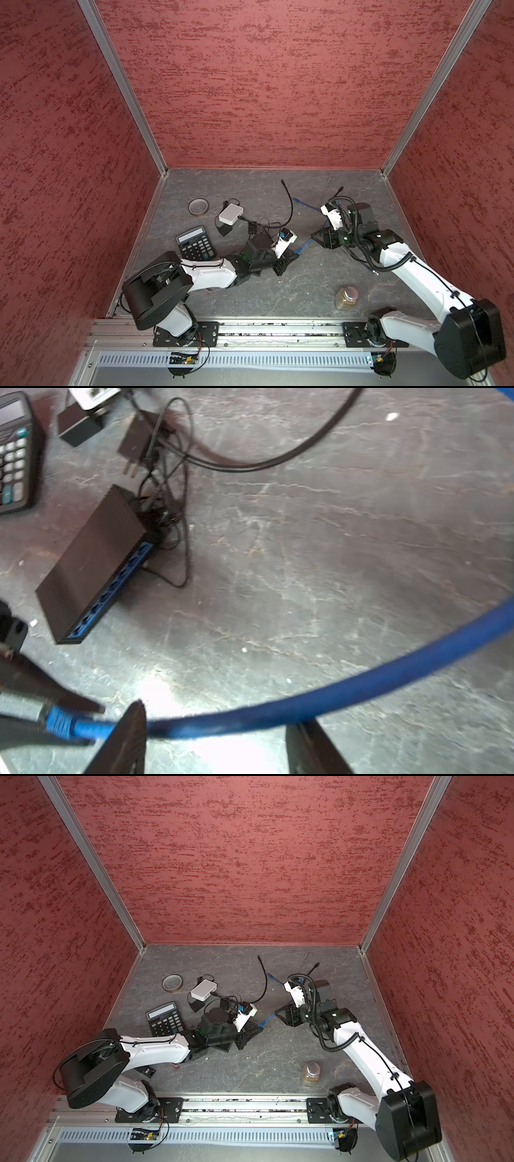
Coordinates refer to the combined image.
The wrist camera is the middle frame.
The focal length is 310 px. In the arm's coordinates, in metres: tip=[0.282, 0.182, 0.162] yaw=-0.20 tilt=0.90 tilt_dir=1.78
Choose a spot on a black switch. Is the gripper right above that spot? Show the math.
Black switch: at (94, 565)
Where the gripper would land: (207, 721)
Error right in the picture: about -0.174 m
Error up in the picture: about 0.093 m
Picture right, in the arm's axes = (cos(yaw), sin(yaw)) = (cos(-0.20), sin(-0.20)) = (0.980, -0.199)
Picture up, in the arm's axes = (-sin(yaw), cos(yaw)) = (0.199, 0.980)
Move = error right * picture right + error up * picture up = -0.174 * (0.980, -0.199) + 0.093 * (0.199, 0.980) = (-0.152, 0.126) m
Target = tip + move = (0.282, 0.182) + (-0.152, 0.126) = (0.130, 0.308) m
Length of the move = sqrt((-0.152)^2 + 0.126^2) = 0.197 m
Lined up (within 0.02 m)? 0.197 >= 0.02, so no
